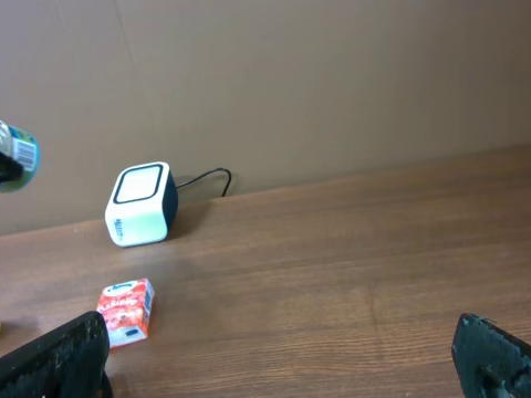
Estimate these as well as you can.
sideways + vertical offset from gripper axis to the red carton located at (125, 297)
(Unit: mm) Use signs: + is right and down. (-166, 182)
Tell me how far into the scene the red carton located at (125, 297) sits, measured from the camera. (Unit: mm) 377
